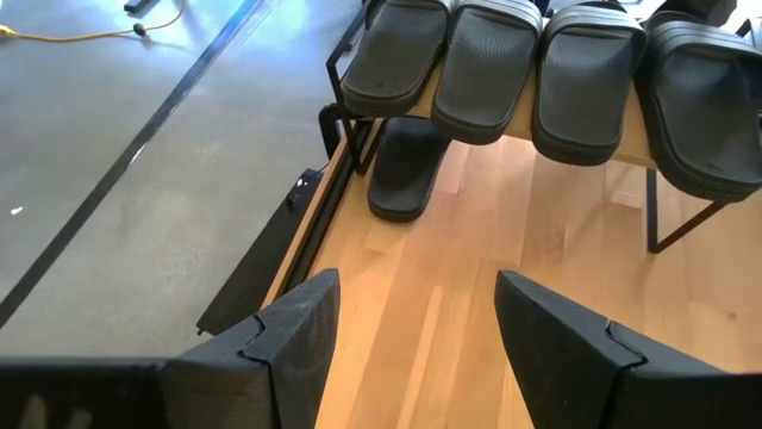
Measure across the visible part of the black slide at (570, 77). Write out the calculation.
True size ≈ 8.1 cm
Endpoints: (538, 69), (627, 92)
Size in the image = √((627 − 538)² + (92 − 69)²) = 92 px
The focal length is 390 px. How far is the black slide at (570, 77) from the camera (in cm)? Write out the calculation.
Depth = focal length × true size / size in the image = 390 × 8.1 / 92 = 34.3 cm
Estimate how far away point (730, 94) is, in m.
0.33
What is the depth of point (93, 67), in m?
2.03
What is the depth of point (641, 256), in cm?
46.2
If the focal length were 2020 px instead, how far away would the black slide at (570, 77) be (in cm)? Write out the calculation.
Depth = focal length × true size / size in the image = 2020 × 8.1 / 92 = 177.8 cm
